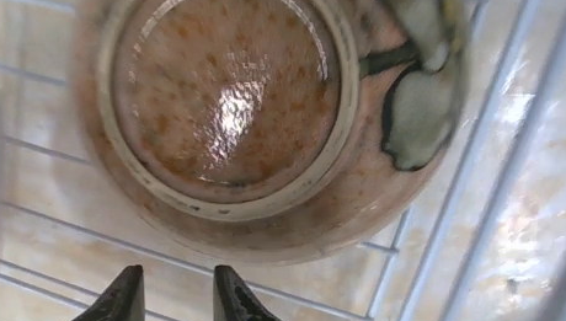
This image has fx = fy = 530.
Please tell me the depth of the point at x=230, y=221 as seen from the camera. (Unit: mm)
142mm
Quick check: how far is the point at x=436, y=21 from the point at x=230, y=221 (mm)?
71mm
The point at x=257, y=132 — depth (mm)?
135mm
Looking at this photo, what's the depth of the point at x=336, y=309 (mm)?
238mm
